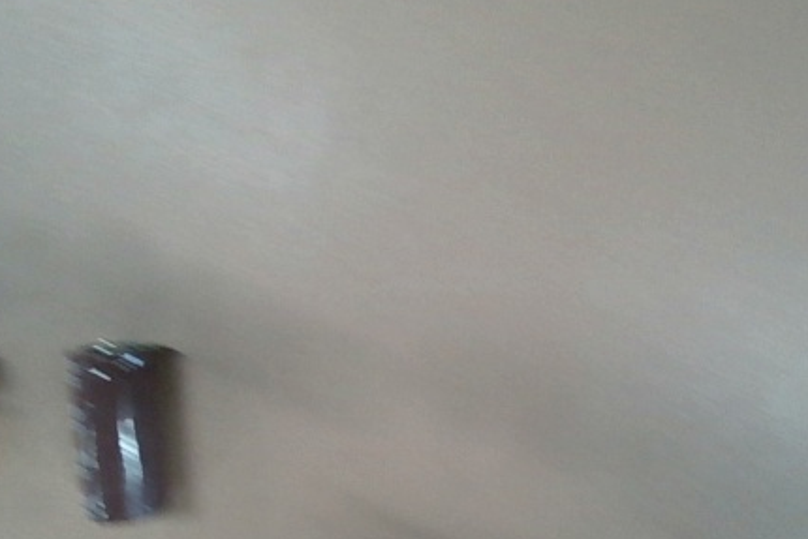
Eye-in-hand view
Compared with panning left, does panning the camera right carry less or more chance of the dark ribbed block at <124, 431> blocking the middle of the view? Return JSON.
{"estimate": "less"}

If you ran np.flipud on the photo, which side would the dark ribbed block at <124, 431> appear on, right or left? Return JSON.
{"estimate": "left"}

